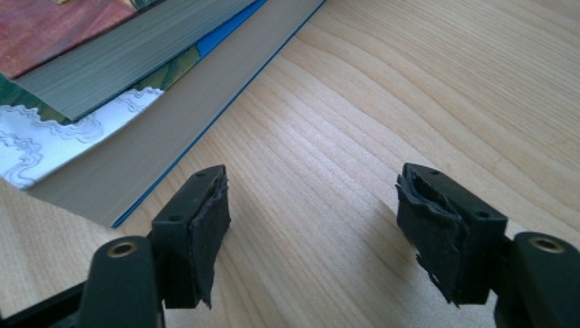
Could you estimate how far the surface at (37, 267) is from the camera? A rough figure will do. 10 cm.
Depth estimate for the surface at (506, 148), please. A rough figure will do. 12 cm.
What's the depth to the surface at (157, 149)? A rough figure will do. 11 cm.
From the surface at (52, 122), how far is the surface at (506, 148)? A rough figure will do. 16 cm.
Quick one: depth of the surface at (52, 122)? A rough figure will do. 9 cm.
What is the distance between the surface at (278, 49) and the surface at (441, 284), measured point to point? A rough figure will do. 13 cm.
